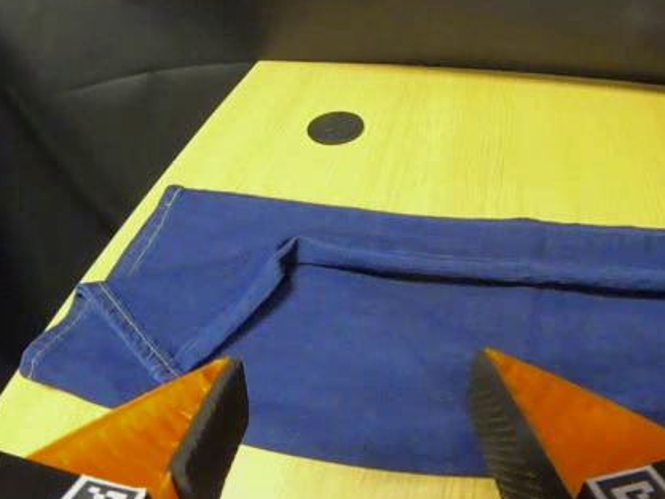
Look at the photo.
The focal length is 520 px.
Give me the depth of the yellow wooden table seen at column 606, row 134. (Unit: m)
0.408 meters.
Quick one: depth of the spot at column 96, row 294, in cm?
33.9 centimeters.
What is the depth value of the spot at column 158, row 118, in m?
0.641 meters.
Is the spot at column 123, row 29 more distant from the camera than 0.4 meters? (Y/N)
Y.
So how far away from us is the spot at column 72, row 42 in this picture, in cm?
55.2 centimeters.
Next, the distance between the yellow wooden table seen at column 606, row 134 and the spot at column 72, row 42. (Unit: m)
0.641 meters.
